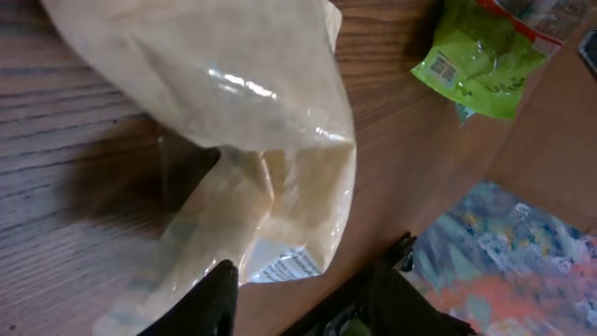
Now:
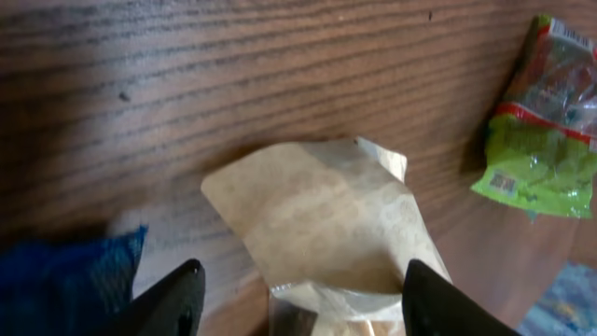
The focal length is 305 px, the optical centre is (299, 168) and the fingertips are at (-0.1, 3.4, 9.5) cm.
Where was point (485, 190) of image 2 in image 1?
[424, 75]
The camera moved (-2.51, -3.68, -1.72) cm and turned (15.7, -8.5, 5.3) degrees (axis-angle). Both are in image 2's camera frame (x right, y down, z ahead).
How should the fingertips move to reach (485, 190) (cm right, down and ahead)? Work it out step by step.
Match in image 1: (424, 75)
Lens distortion: small
Without the rotation = (424, 75) rotated by (-15.7, 8.5, -5.3) degrees = (467, 145)
Parallax in y = 145 - 190 = -45 px
Pixels from centre = 145 - 168 = -23 px
Depth = (focal length * move down - pixels from centre * move ahead) / parallax = (305 * (-3.68) - (-23) * (-1.72)) / (-45) = (-1122.4 - 39.56) / (-45) = -1161.96 / (-45) = 25.8 cm
Right of the camera ~ 16.0 cm
Down from the camera ~ 1.9 cm
Offset = (right, down, depth) - fingertips = (16.0, 1.9, 25.8) - (-0.1, 3.4, 9.5) = (16.1, -1.5, 16.3) cm
Is that point where the fingertips would close? no
